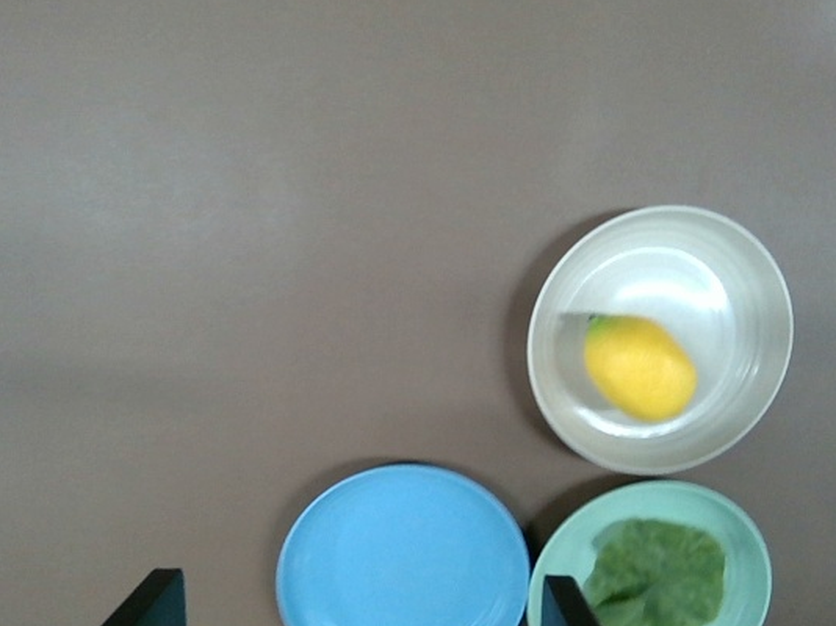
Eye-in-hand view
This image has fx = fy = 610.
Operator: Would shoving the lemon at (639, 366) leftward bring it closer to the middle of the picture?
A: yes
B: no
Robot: A
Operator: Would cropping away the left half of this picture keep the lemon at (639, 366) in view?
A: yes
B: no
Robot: A
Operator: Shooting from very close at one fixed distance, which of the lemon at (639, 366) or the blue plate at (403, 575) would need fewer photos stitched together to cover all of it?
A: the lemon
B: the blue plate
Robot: A
